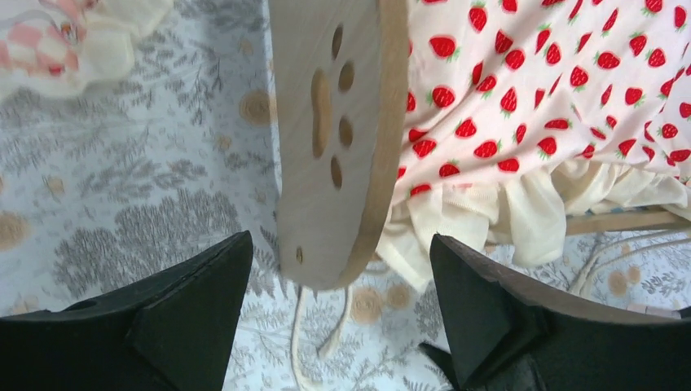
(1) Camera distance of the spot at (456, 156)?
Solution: That's 0.261 m.
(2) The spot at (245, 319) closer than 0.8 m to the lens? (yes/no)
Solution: yes
